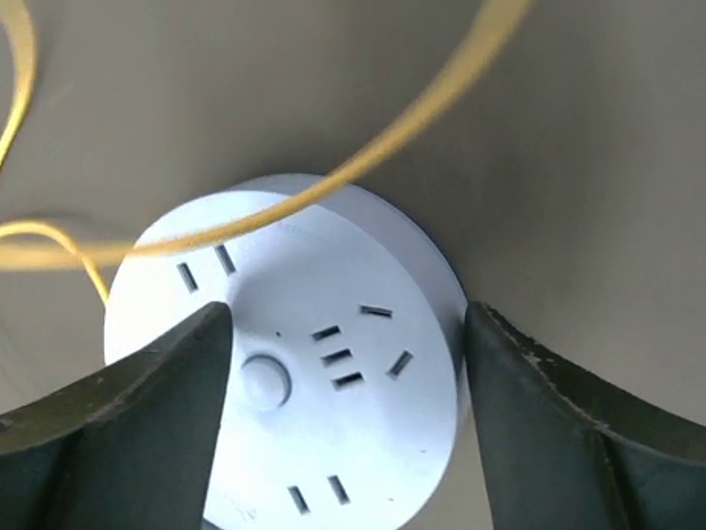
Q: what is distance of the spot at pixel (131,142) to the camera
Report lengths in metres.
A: 0.185 m
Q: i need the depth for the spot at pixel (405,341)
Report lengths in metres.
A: 0.141 m
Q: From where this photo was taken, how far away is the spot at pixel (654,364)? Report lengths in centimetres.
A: 15.5 cm
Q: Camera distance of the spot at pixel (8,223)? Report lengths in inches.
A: 8.4 in
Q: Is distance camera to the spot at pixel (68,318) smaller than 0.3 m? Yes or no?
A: yes
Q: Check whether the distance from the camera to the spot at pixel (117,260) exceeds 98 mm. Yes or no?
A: yes
